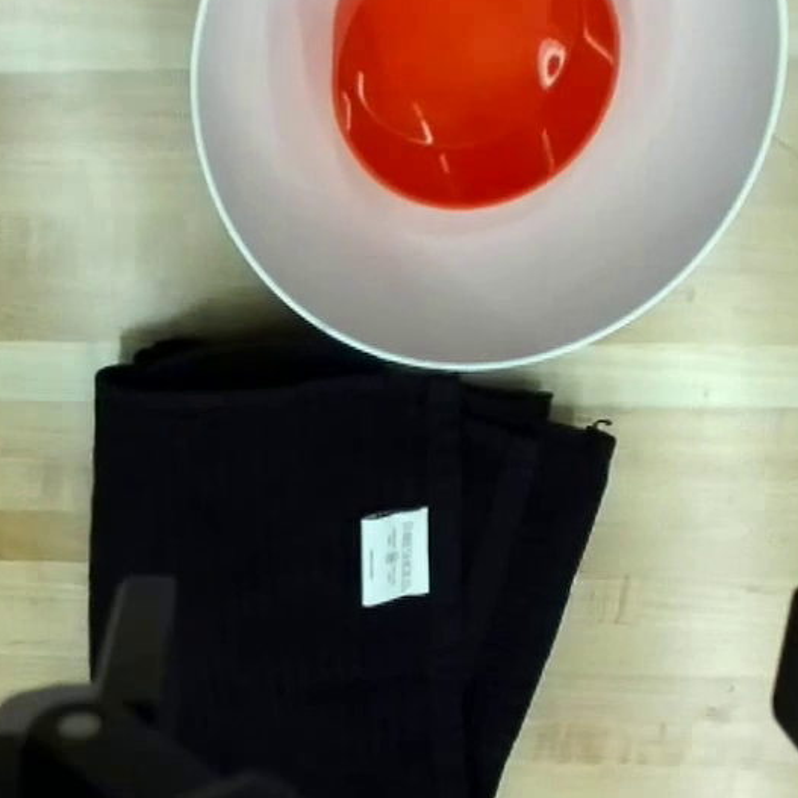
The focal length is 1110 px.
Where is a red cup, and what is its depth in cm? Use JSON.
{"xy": [471, 77], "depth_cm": 36.8}
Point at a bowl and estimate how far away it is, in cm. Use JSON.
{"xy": [403, 293], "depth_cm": 39.9}
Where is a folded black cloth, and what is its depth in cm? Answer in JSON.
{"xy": [249, 570], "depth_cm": 44.7}
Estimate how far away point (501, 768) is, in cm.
48.7
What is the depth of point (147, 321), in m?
0.453
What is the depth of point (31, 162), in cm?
42.8
